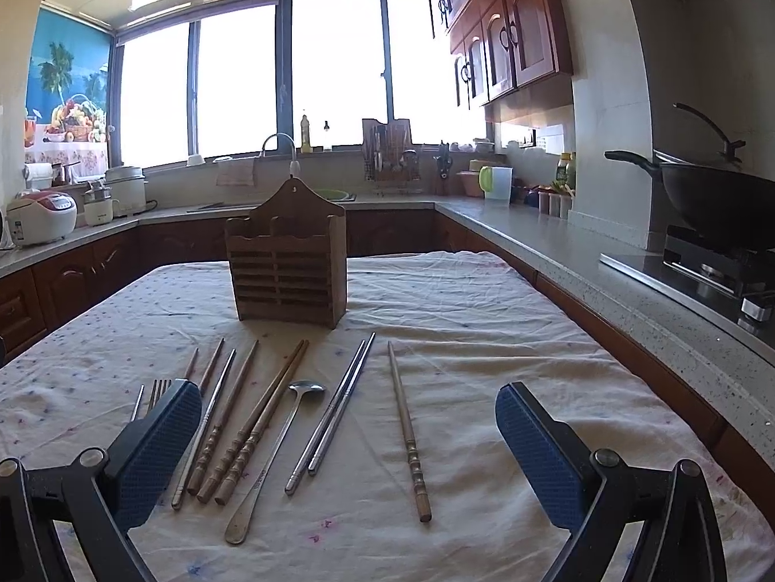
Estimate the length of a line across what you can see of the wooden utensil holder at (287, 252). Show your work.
True span ≈ 19.0 cm
Edges: (286, 181), (286, 320)
Span in pixels = 320 − 181 = 139 px
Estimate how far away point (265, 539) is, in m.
0.16
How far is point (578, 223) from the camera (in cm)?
85.6
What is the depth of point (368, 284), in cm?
58.7
